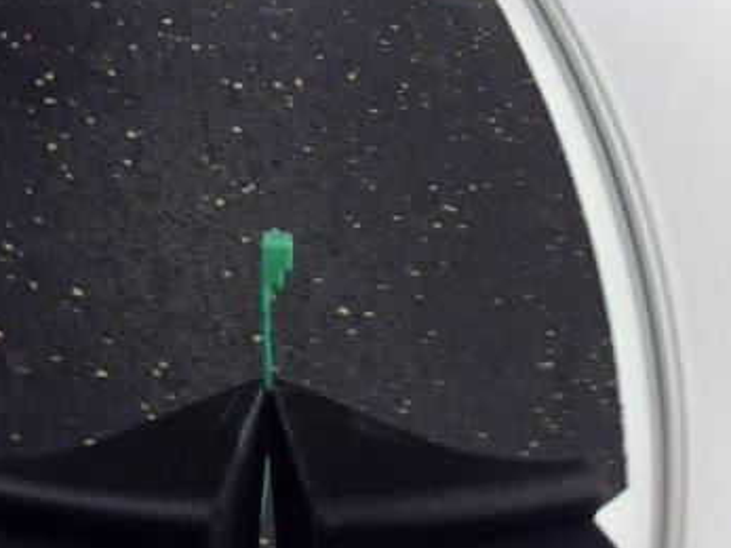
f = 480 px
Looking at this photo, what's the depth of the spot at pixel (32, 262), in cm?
24.6 cm.
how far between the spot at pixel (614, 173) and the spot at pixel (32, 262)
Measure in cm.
60.2 cm.
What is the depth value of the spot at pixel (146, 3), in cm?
31.9 cm.
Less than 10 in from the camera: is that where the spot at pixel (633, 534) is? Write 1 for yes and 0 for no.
0
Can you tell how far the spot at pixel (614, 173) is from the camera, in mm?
530 mm.
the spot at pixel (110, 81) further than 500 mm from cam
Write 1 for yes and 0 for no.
0
